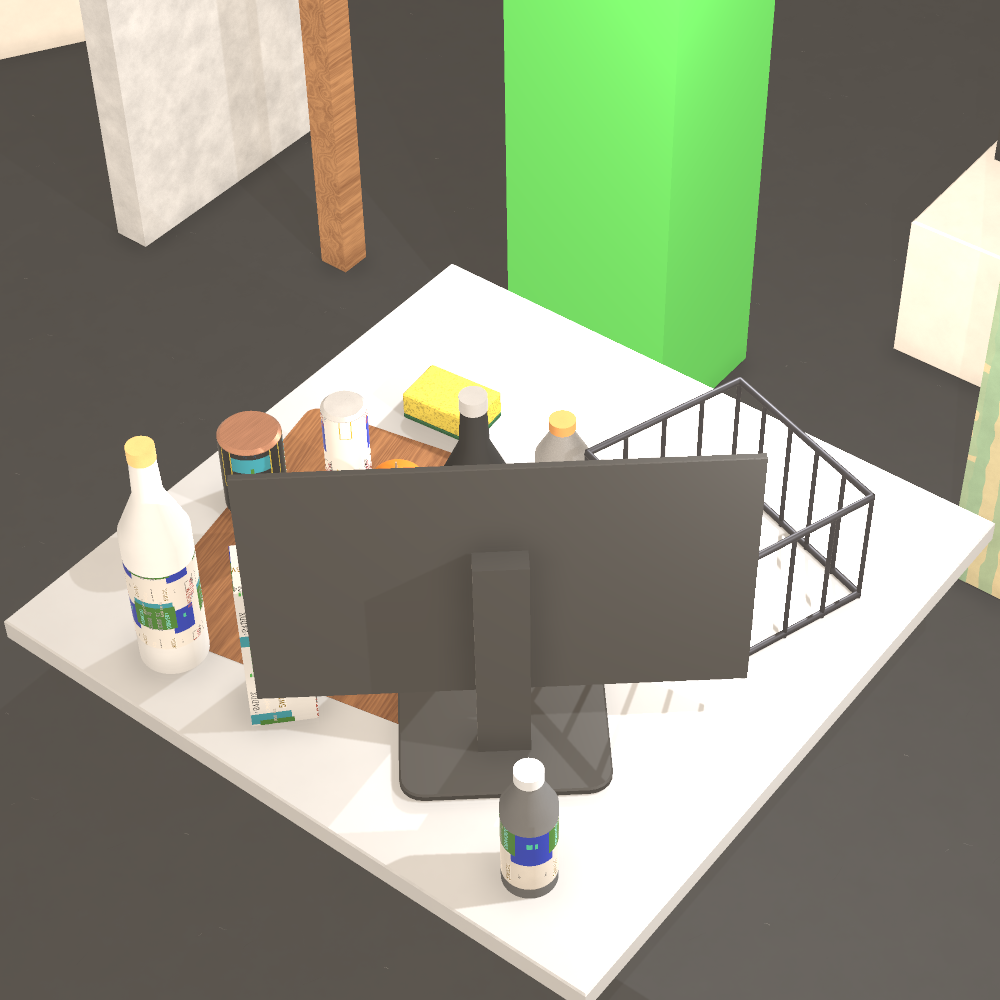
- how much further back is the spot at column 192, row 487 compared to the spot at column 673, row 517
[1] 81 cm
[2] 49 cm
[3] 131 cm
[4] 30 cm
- [2]
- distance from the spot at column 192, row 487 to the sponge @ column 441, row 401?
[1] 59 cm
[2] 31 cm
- [2]
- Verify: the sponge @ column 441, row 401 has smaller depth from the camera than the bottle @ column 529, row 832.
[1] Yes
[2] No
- [2]
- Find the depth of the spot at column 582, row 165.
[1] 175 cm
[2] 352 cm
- [2]
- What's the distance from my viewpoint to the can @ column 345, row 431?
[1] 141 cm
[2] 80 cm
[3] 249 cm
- [3]
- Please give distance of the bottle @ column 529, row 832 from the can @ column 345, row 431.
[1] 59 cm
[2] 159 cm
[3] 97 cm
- [1]
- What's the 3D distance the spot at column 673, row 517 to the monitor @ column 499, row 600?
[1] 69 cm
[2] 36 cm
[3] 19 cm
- [3]
